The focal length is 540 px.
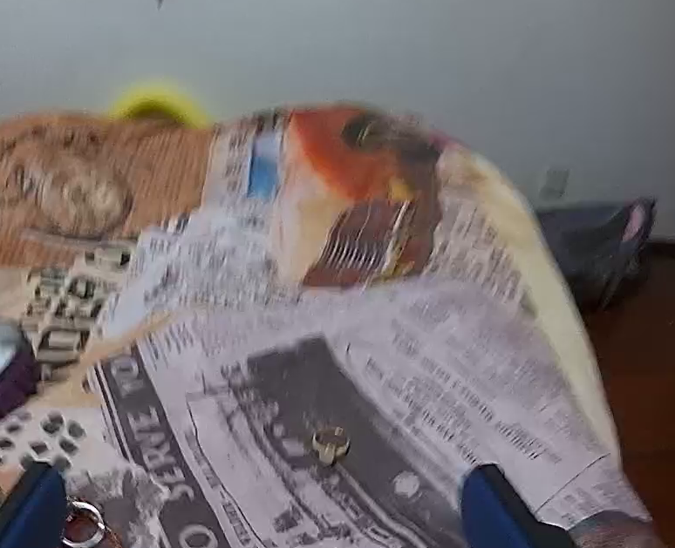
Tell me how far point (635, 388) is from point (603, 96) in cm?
88.1

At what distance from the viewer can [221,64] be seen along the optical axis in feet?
4.523

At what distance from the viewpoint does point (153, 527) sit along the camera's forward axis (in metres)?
0.196

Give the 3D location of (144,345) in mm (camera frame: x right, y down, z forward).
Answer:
(-115, 42, 305)

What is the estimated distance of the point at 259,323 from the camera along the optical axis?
352 millimetres

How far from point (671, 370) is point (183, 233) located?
1376 millimetres

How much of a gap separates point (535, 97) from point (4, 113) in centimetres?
158.9

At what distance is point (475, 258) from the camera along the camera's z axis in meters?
0.527

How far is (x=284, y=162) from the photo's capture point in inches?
30.57

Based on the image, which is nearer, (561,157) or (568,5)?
(568,5)

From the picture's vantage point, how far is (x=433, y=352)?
0.341 m

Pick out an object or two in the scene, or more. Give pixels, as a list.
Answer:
- single gold ring (330, 442)

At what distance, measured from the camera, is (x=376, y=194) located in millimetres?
658

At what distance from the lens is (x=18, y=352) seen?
0.307 meters

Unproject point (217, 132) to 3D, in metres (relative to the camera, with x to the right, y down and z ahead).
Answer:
(-0.194, -0.239, 0.865)

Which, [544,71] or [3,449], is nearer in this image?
[3,449]

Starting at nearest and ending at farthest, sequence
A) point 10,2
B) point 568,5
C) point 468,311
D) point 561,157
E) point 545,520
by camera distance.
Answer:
point 545,520
point 468,311
point 10,2
point 568,5
point 561,157

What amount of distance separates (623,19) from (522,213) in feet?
3.892
